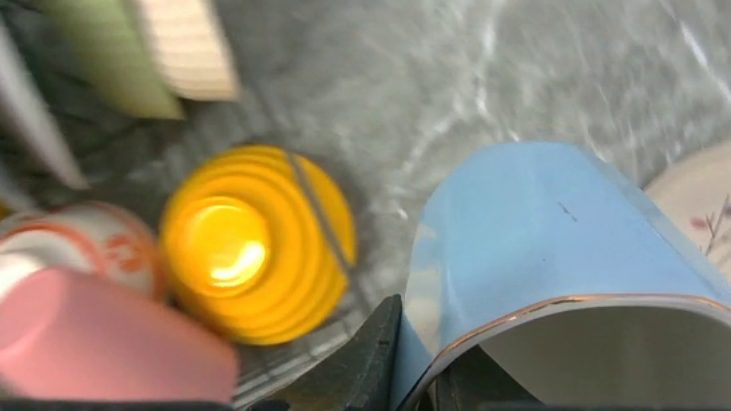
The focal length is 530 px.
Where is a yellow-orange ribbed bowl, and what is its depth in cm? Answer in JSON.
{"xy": [250, 258], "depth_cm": 28.8}
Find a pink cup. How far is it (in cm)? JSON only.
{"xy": [82, 338], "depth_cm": 23.9}
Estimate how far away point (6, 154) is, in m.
0.36
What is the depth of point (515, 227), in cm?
11.3
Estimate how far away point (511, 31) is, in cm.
35.0
